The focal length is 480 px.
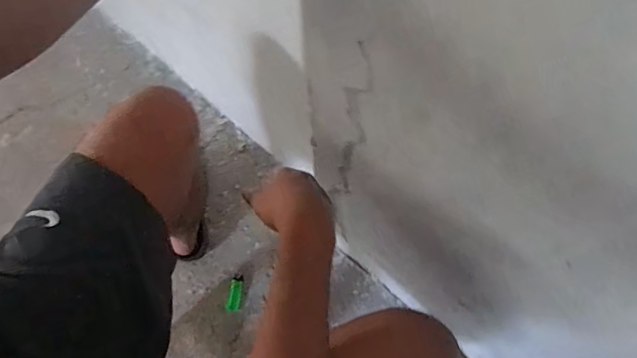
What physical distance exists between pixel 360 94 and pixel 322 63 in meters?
0.05

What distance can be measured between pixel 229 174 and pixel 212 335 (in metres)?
0.36

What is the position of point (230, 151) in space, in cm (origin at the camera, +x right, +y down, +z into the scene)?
(-21.1, -6.5, 116.1)

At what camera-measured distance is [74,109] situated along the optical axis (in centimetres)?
123.0

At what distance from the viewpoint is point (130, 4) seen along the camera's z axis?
4.129 feet

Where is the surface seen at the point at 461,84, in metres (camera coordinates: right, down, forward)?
(0.106, -0.070, 0.359)

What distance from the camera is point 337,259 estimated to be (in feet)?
3.48

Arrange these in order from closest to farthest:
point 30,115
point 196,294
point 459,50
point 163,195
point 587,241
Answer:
1. point 459,50
2. point 587,241
3. point 163,195
4. point 196,294
5. point 30,115

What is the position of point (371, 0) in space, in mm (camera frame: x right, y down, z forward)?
(39, -131, 355)

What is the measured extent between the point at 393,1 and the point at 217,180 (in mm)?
865

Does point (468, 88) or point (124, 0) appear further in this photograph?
point (124, 0)

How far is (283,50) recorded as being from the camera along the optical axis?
0.70m

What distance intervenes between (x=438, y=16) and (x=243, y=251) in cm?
83.5

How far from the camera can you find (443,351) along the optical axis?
506 millimetres

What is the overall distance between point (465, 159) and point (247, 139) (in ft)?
2.63

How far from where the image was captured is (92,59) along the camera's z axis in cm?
123.6

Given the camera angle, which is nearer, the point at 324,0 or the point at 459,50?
the point at 459,50

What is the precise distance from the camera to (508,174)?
1.317 ft

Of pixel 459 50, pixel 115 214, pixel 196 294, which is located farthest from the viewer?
pixel 196 294

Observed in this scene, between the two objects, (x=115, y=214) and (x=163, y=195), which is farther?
(x=163, y=195)

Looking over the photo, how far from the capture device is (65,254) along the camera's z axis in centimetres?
55.3

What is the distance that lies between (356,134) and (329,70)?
0.11m

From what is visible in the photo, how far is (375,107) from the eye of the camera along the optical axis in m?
0.48
